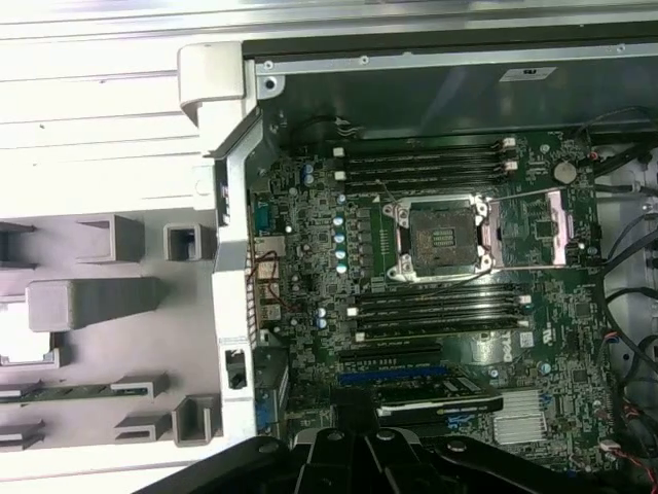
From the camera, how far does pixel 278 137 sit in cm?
31.3

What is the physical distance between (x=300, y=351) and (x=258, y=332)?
49 millimetres

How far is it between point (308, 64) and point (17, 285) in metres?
0.33

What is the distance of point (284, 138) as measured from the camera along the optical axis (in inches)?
13.35

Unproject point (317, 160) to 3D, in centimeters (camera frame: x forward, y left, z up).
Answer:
(36.4, 0.9, 8.3)

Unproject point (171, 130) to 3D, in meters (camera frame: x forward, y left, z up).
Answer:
(0.378, 0.145, 0.114)

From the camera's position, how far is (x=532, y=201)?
0.37 metres

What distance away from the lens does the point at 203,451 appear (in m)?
0.36

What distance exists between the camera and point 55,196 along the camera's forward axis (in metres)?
0.37

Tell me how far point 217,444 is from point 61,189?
27.3 cm

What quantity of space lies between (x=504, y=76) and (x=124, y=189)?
32.7 cm

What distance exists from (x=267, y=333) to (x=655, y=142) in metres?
0.39

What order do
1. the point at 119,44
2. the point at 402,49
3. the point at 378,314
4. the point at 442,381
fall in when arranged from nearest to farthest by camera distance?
the point at 402,49, the point at 442,381, the point at 378,314, the point at 119,44

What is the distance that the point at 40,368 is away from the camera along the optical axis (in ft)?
1.16

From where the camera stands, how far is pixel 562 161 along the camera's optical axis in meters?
0.36

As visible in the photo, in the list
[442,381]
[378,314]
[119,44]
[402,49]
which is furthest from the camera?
[119,44]

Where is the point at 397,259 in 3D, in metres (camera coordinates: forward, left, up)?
(0.359, -0.062, -0.006)

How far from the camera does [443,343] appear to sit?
1.179 feet

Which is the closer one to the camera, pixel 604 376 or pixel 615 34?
pixel 615 34

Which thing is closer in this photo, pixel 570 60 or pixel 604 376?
pixel 570 60

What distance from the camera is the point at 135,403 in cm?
36.2

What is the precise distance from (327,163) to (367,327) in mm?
149

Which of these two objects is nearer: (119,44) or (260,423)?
(260,423)
